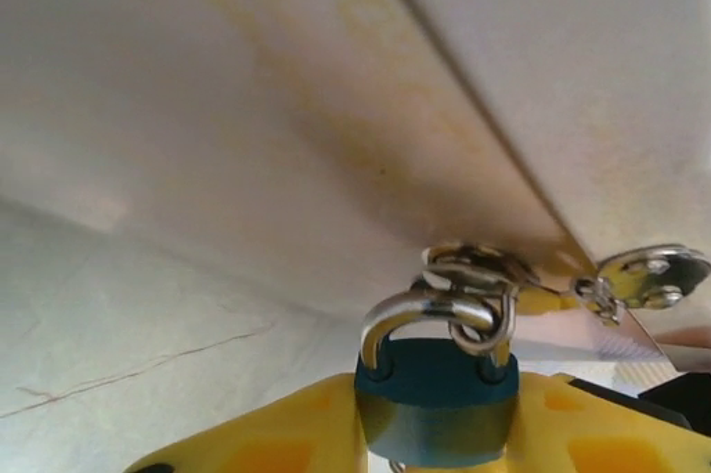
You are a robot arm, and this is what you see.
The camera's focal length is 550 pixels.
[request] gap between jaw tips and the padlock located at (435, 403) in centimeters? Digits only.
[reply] 1.4
